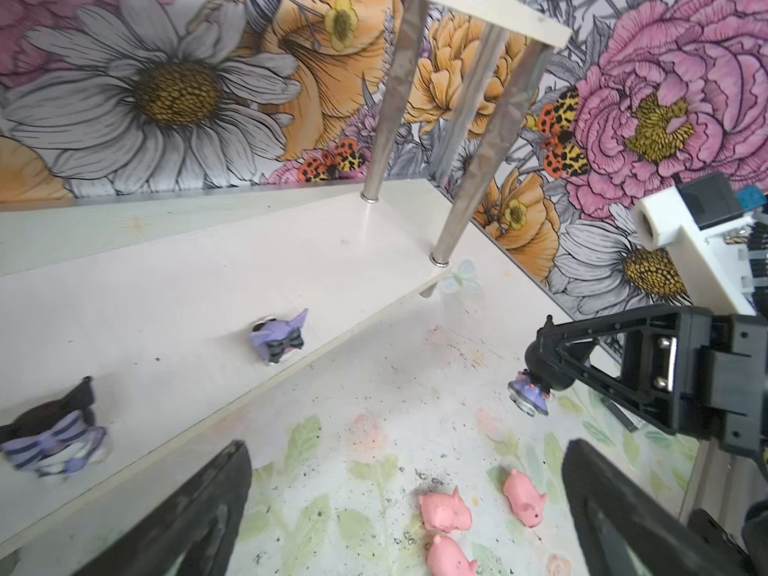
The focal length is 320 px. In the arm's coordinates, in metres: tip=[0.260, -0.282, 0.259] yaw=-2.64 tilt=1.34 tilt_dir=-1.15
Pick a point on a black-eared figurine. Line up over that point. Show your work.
Black-eared figurine: at (55, 433)
Spot straight below the gripper: below the image
Gap right in the image ≈ -0.156 m
Gap up in the image ≈ 0.046 m
Image right, in the arm's axes = (cos(yaw), sin(yaw)) = (cos(-2.64), sin(-2.64)) = (-0.877, -0.481)
Image up, in the arm's axes = (-sin(yaw), cos(yaw)) = (0.481, -0.877)
Move = gap right * image right + gap up * image up = -0.156 * (-0.877, -0.481) + 0.046 * (0.481, -0.877) = (0.159, 0.035) m
Target = tip + move = (0.260, -0.282) + (0.159, 0.035) = (0.419, -0.247) m
Length of the move = sqrt(0.159^2 + 0.035^2) = 0.163 m
Lined up to begin with (within 0.02 m)? 0.163 >= 0.02, so no
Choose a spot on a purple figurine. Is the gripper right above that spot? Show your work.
Purple figurine: at (280, 336)
Spot straight below the gripper: below the image
Gap right in the image ≈ -0.065 m
Gap up in the image ≈ 0.138 m
Image right, in the arm's axes = (cos(yaw), sin(yaw)) = (cos(-2.64), sin(-2.64)) = (-0.877, -0.481)
Image up, in the arm's axes = (-sin(yaw), cos(yaw)) = (0.481, -0.877)
Move = gap right * image right + gap up * image up = -0.065 * (-0.877, -0.481) + 0.138 * (0.481, -0.877) = (0.123, -0.090) m
Target = tip + move = (0.260, -0.282) + (0.123, -0.090) = (0.383, -0.372) m
Length of the move = sqrt(0.123^2 + (-0.090)^2) = 0.152 m
Lined up (within 0.02 m)? 0.152 >= 0.02, so no
